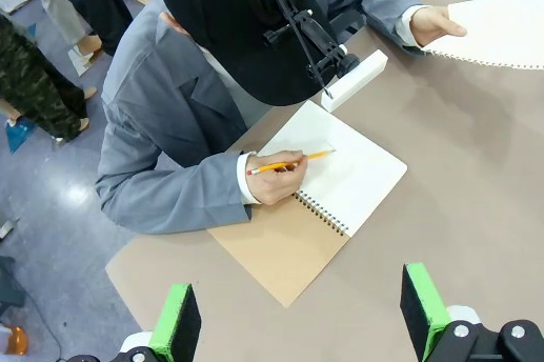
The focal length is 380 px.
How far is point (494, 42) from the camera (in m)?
0.416
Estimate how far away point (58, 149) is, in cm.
199.2
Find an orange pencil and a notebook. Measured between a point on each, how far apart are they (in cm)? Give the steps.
Orange pencil: at (323, 153), depth ≈ 59.8 cm
Notebook: at (290, 239), depth ≈ 56.6 cm
Difference in the image plane ≈ 14.2 cm
Depth difference = 59.8 − 56.6 = 3.2 cm
Distance = √(difference in the image plane² + depth difference²) = √(14.2² + 3.2²) = 14.6 cm
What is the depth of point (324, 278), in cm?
53.2
